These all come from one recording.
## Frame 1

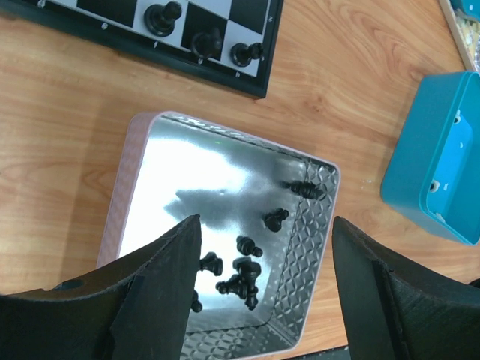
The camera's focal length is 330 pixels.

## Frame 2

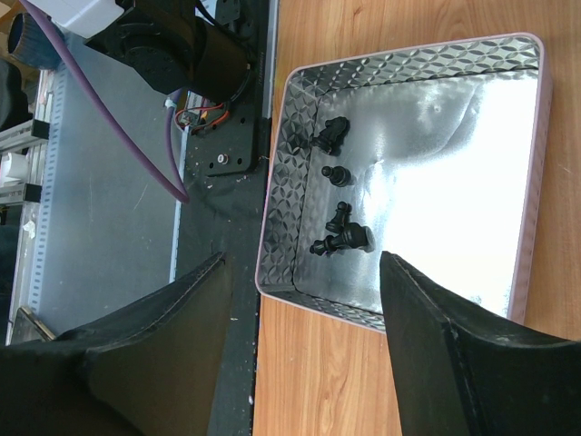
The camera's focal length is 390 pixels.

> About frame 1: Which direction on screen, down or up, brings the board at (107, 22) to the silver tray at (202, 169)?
down
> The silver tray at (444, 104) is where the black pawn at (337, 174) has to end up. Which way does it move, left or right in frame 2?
right
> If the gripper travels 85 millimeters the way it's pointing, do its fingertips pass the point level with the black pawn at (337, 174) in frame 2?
no
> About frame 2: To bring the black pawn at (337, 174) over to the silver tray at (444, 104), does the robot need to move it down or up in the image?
up
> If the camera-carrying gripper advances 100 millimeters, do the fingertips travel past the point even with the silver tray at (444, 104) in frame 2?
no
